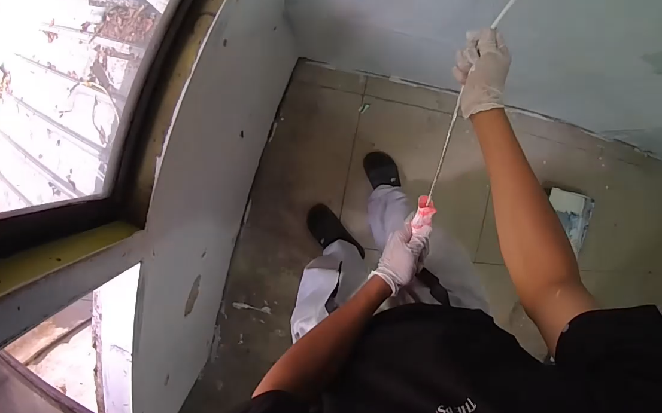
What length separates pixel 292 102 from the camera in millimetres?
1406

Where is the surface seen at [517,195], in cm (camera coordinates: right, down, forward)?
(22.9, -1.2, 41.4)

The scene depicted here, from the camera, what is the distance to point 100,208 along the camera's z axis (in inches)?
22.98

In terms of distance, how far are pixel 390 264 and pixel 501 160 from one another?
0.791ft

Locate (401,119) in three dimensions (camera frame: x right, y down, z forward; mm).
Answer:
(280, -353, 1447)

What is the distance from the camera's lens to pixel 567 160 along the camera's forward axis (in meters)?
1.450

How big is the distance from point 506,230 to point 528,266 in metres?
0.056

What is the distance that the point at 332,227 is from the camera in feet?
4.663

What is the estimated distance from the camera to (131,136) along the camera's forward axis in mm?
575

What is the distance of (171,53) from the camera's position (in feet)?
1.913

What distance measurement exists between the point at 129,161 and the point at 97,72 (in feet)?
5.055

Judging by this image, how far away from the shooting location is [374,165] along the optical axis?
56.63 inches

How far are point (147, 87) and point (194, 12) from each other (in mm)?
164

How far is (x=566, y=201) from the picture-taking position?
4.784ft

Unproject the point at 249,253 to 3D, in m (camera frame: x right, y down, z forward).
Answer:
(-0.339, 0.193, 1.494)

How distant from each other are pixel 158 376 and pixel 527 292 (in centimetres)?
94.8

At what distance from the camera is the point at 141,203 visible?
0.623 metres
